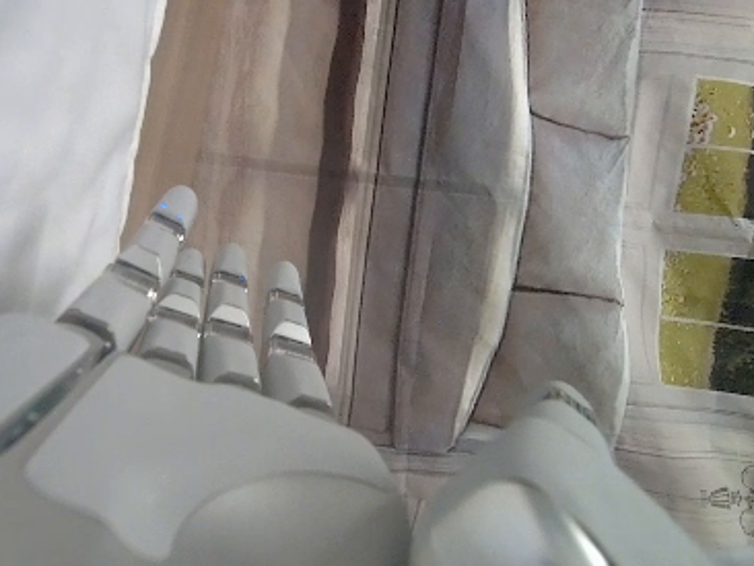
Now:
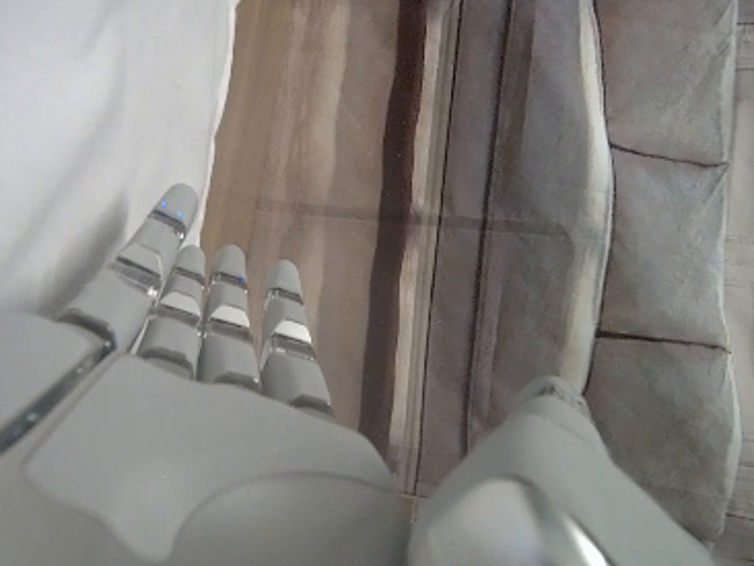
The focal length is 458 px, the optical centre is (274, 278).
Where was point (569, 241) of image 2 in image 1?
[492, 201]
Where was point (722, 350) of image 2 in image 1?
[616, 304]
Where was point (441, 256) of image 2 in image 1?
[377, 213]
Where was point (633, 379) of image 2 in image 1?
[542, 329]
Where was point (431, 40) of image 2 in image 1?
[373, 0]
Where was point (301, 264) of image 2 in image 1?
[242, 217]
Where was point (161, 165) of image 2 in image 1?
[90, 72]
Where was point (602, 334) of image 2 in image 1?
[517, 288]
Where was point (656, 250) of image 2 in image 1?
[566, 211]
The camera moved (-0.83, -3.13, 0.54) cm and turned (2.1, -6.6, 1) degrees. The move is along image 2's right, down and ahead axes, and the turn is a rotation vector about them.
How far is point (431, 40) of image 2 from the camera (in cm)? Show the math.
In image 1: (373, 0)
Lens distortion: small, but non-square pixels can throw off triangulation
Depth by eye ≈ 52.4 cm
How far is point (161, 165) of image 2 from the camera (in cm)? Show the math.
In image 1: (90, 72)
Lens distortion: small, but non-square pixels can throw off triangulation
Depth by eye ≈ 22.7 cm
